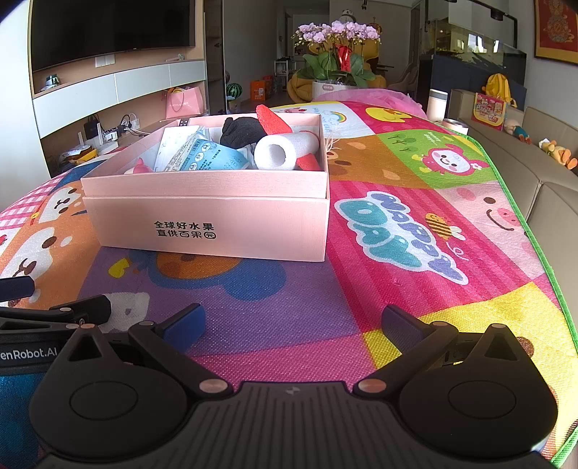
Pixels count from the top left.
- How far away does the orchid pot at (336,65) sit from the point where this was shot (cm)? Round it.
- The distance from the camera to the orchid pot at (336,65) is 103 centimetres.
- Is it more than 30 centimetres from the camera to the pink cardboard box at (210,231)? (Y/N)
- N.
- The cartoon play mat at (415,224) or the dark cabinet at (470,69): which one is nearer the camera?
- Comparing the cartoon play mat at (415,224) with the dark cabinet at (470,69), the nearer to the camera is the cartoon play mat.
- Okay, pixel (297,294) versus the blue-white packet at (206,157): which one's closer to the camera?
- Out of pixel (297,294) and the blue-white packet at (206,157), closest to the camera is pixel (297,294).
- Depth of pixel (107,211) from the viewer (cm)? Round it.
- Pixel (107,211) appears at a camera distance of 17 centimetres.
- What's the range from the camera to pixel (241,184) (cm)? Round it.
- Looking through the camera, pixel (241,184) is about 15 centimetres away.
- Estimate the camera's range to pixel (171,300). [cm] Round it.
- Pixel (171,300) has a depth from the camera of 16 centimetres.
